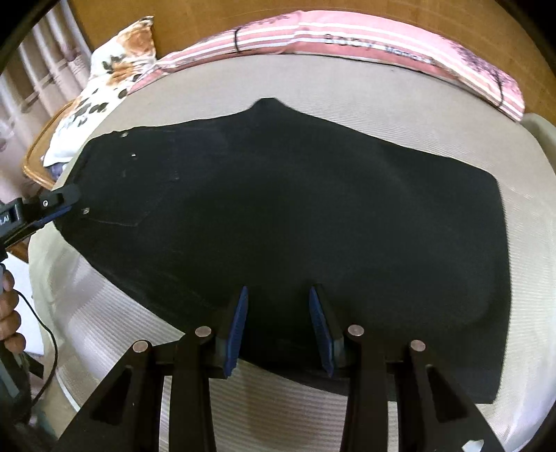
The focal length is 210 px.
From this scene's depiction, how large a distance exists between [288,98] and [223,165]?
0.140m

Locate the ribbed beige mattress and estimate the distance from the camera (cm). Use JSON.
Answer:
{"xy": [382, 97], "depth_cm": 21.9}

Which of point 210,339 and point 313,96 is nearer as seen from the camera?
point 210,339

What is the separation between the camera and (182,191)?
0.181 meters

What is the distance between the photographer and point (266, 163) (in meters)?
0.177

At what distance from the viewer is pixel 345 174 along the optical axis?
16.2 centimetres

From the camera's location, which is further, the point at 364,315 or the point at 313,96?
the point at 313,96

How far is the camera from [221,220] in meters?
0.160

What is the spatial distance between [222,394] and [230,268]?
0.087 m

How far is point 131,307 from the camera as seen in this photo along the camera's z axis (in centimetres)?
14.4

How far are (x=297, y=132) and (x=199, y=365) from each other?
0.198m

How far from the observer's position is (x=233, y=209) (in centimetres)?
16.2

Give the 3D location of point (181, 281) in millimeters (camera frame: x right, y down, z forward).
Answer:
(-70, 33, 143)

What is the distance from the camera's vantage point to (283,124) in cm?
19.4

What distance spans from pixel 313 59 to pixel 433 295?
16.43 inches

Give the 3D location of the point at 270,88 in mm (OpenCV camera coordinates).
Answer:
(-9, -213, 257)

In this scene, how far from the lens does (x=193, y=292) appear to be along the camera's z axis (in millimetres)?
139
